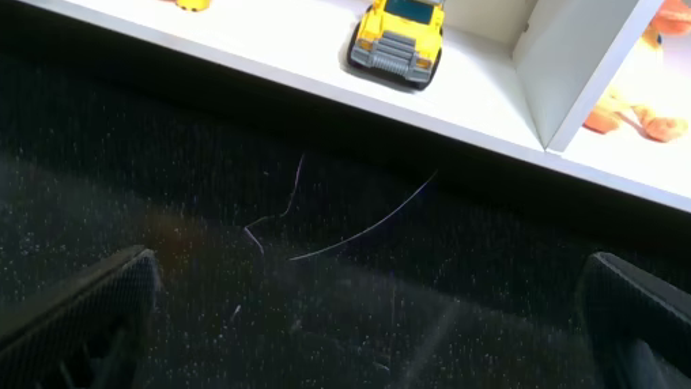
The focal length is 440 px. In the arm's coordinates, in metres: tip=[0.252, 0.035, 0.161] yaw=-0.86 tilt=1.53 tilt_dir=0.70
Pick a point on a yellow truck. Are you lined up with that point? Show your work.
Yellow truck: pixel (395, 46)
Where the gripper would land if lowered vertically: below the image
Gap right in the image ~ 0.022 m
Gap up in the image ~ 0.222 m
Image right, in the arm's axes = (cos(yaw), sin(yaw)) = (cos(-0.86), sin(-0.86)) = (0.652, -0.758)
Image up, in the arm's axes = (-sin(yaw), cos(yaw)) = (0.758, 0.652)
Move = gap right * image right + gap up * image up = 0.022 * (0.652, -0.758) + 0.222 * (0.758, 0.652) = (0.183, 0.128) m
Goal = tip + move = (0.252, 0.035) + (0.183, 0.128) = (0.435, 0.163) m
Length of the move = sqrt(0.183**2 + 0.128**2) = 0.223 m
Lined up (within 0.02 m)? 0.223 >= 0.02, so no
